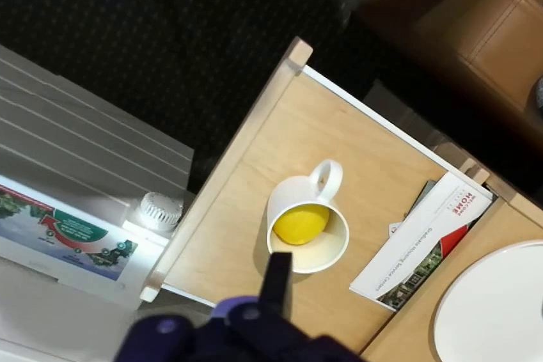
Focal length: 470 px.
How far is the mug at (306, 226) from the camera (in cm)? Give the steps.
Actual size ≈ 12.0 cm
Opposite edges: (301, 176), (311, 272)
Apparent size = √((311 − 301)² + (272 − 176)²) = 97 px
Depth = focal length × actual size ÷ apparent size = 470 × 12.0 ÷ 97 = 58.1 cm
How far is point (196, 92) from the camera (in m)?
1.239
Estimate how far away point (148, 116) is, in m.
1.253
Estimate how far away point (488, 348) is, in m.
0.743
